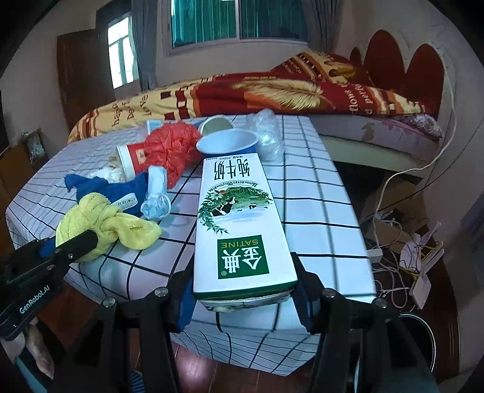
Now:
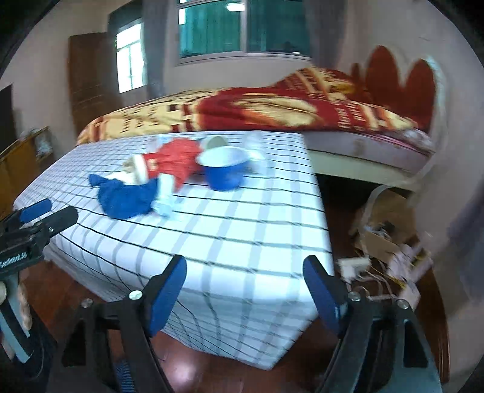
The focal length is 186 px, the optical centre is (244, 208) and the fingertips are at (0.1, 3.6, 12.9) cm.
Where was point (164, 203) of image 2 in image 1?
[152, 204]
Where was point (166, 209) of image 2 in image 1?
[156, 212]
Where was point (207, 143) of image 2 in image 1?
[207, 126]
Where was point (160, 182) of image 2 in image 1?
[149, 177]
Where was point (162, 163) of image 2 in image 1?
[151, 153]
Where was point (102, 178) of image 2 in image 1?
[81, 178]
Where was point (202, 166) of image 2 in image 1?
[202, 154]
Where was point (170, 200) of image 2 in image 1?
[160, 199]
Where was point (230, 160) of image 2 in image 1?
[236, 145]
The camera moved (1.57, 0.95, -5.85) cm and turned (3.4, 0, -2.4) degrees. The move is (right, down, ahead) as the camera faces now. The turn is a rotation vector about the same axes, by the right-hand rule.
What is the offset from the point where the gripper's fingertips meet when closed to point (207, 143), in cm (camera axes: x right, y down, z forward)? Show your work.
In image 1: (207, 126)
Lens distortion: small
With the camera's turn undone = (207, 126) rotated by (-3.4, 0, 2.4) degrees = (211, 137)
Disparity in y = 137 - 143 = -6 px, too small to triangulate
Estimated depth: about 31.5 cm
Right of the camera: about -6.6 cm
Down from the camera: about -11.7 cm
From the fingertips = (right, down, depth) - fingertips = (-6.6, -11.7, 31.5) - (0.1, 3.6, 12.9) = (-6.7, -15.3, 18.6) cm
Would the fingertips close on that exact spot? no
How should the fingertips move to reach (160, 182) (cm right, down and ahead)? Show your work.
In image 1: (149, 177)
Lens distortion: too large to triangulate
Estimated depth: about 25.4 cm
Right of the camera: about -12.4 cm
Down from the camera: about -3.8 cm
From the fingertips = (right, down, depth) - fingertips = (-12.4, -3.8, 25.4) - (0.1, 3.6, 12.9) = (-12.5, -7.4, 12.5) cm
Would the fingertips close on that exact spot? no
